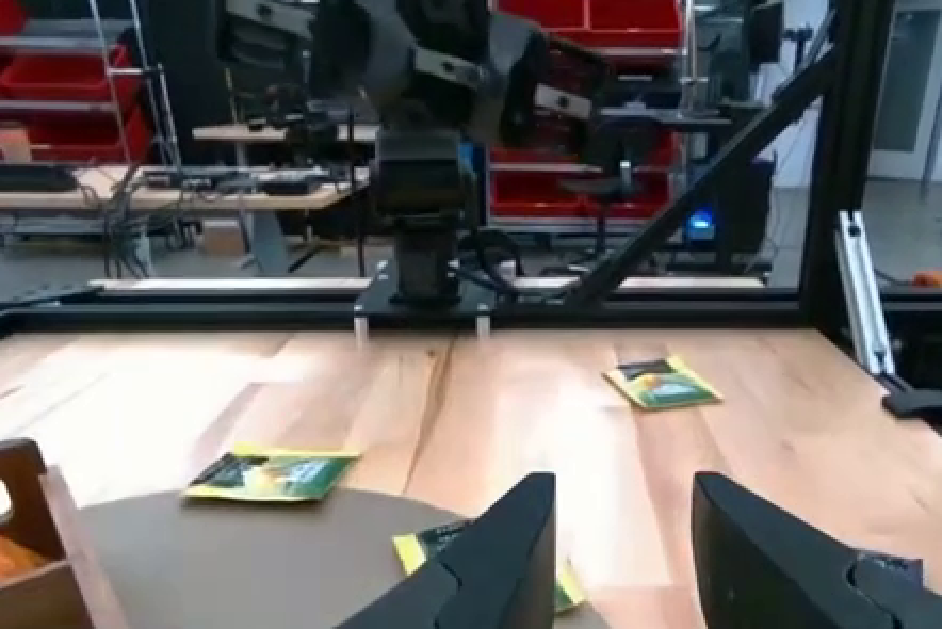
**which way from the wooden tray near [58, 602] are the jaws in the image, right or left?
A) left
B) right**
B

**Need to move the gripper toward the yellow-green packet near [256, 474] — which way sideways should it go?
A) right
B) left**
B

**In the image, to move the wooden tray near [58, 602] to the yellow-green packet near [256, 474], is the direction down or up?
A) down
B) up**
B

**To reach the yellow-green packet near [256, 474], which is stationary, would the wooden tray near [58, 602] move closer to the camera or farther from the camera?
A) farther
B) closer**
A

